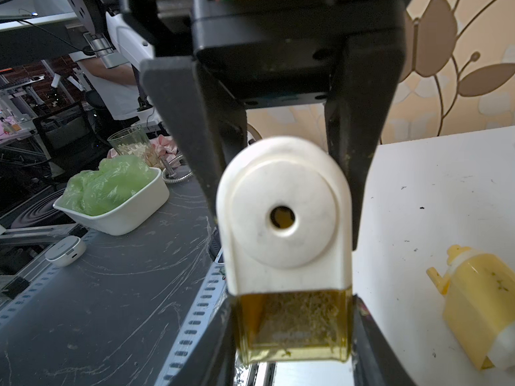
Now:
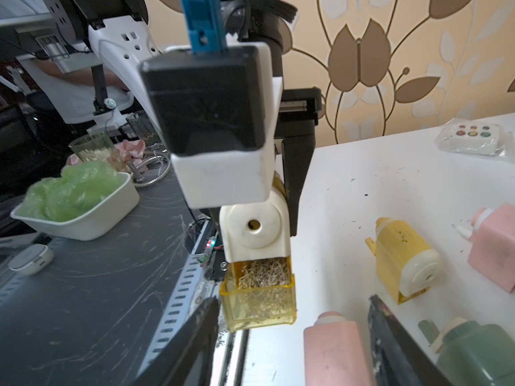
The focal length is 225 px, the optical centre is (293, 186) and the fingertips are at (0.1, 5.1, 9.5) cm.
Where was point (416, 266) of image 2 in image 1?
out of view
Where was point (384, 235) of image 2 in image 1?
[465, 273]
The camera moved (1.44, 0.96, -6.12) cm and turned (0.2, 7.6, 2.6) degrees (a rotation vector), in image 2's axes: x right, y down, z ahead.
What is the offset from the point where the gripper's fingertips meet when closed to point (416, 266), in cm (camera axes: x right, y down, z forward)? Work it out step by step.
Match in image 1: out of view, so can't triangulate
Estimated depth ~ 23.1 cm
Right of the camera ~ 12.6 cm
Down from the camera ~ 7.7 cm
Offset = (right, down, depth) - fingertips = (12.6, 7.7, 23.1) - (0.1, 5.1, 9.5) = (12.5, 2.6, 13.6) cm
Between the fingers? no
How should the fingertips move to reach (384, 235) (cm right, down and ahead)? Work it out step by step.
Match in image 1: (465, 273)
Lens distortion: small
Corrected for the turn = (465, 273) rotated by (-0.2, -7.6, -2.6) degrees = (425, 260)
Disparity in x = 425 - 384 = 41 px
Pixels from centre = 425 - 293 = 132 px
Depth = (focal length * move right - pixels from centre * move ahead) / disparity = (225 * 1.44 - 132 * (-6.12)) / 41 = (324 - (-807.84)) / 41 = 1131.84 / 41 = 27.6 cm
Right of the camera ~ 11.2 cm
Down from the camera ~ 5.7 cm
Offset = (right, down, depth) - fingertips = (11.2, 5.7, 27.6) - (0.1, 5.1, 9.5) = (11.1, 0.6, 18.1) cm
Between the fingers? no
